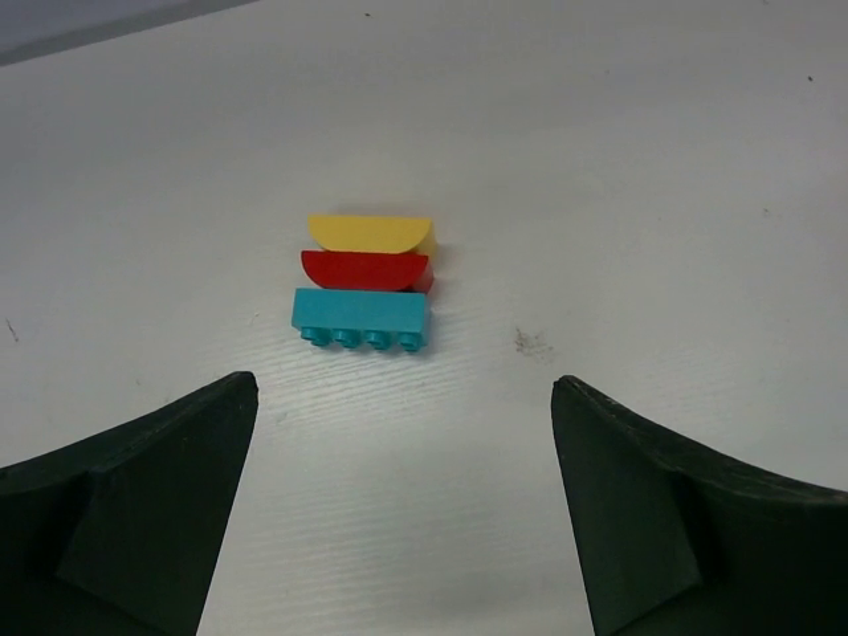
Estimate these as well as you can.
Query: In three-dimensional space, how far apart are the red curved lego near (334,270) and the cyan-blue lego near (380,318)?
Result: The straight-line distance between the red curved lego near (334,270) and the cyan-blue lego near (380,318) is 3.4 cm.
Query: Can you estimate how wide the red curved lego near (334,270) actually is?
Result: The real-world width of the red curved lego near (334,270) is close to 1.8 cm.
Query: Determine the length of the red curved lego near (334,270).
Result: The object referred to as the red curved lego near (334,270) is roughly 6.3 cm long.
